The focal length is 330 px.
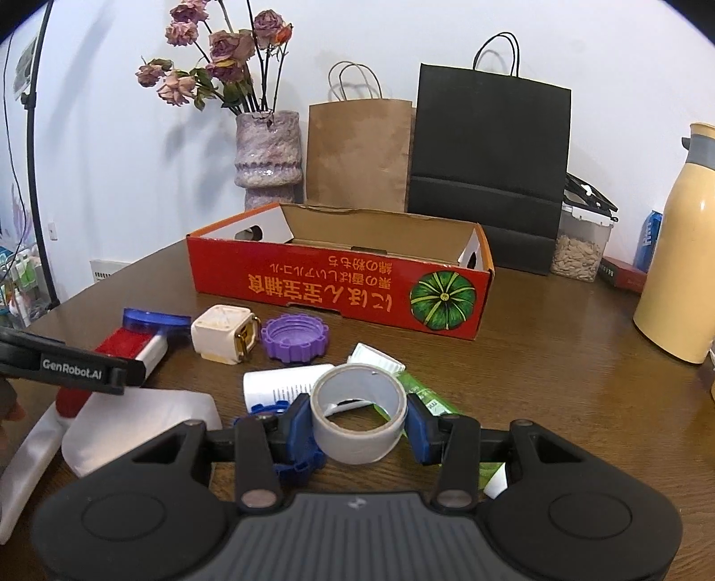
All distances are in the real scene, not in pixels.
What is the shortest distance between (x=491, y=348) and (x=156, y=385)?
0.293 meters

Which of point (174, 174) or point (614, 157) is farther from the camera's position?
point (174, 174)

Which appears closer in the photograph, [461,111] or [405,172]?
[461,111]

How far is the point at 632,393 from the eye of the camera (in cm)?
23.0

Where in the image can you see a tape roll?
[360,414]

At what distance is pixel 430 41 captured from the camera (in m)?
0.449

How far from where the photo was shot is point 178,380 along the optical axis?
0.232 metres

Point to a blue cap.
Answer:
[294, 469]

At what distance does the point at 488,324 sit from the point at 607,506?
0.304 metres

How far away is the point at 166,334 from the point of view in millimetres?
247

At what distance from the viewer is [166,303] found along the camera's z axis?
13.57 inches

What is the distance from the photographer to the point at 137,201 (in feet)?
2.606

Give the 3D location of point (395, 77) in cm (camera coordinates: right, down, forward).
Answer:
(6.9, -47.0, 50.6)

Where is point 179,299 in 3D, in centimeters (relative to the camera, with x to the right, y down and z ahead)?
(-21.4, -2.8, 35.5)

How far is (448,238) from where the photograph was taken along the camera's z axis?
47.7 centimetres

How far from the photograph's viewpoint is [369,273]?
0.295 metres

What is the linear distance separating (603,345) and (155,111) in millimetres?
1087

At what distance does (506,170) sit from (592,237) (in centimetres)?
19.3

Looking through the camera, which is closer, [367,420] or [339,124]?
[367,420]
